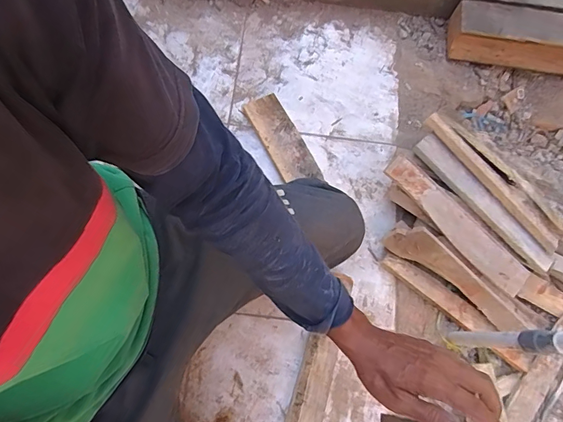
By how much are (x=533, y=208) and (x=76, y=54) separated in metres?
0.93

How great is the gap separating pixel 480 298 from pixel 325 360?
0.34 metres

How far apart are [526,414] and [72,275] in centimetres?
89.7

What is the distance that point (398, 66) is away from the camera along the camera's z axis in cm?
99.9

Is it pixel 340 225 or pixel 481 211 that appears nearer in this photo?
pixel 340 225

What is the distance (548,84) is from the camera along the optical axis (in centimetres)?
103.7

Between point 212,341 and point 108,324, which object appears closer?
point 108,324

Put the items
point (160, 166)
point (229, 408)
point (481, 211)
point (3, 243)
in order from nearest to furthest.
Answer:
point (3, 243) → point (160, 166) → point (229, 408) → point (481, 211)

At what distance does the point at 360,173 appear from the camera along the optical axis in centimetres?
89.7

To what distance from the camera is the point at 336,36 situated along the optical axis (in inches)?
39.91

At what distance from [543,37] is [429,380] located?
0.94 metres

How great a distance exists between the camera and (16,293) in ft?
0.82

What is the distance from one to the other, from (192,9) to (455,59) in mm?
686

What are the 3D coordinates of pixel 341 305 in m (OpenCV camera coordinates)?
(0.061, 0.097, 0.415)

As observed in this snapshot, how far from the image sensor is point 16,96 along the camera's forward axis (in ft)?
0.66

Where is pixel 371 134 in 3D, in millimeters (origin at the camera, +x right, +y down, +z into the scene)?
(209, -177, 930)

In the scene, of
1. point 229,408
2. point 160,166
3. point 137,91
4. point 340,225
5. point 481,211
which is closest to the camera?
point 137,91

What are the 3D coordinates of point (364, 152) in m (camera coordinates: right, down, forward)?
(0.187, -0.134, 0.913)

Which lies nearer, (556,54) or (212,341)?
(212,341)

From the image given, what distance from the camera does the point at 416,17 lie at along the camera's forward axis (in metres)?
1.04

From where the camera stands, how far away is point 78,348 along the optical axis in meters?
0.36

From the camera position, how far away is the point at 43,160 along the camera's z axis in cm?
23.0

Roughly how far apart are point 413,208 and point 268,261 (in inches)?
20.24
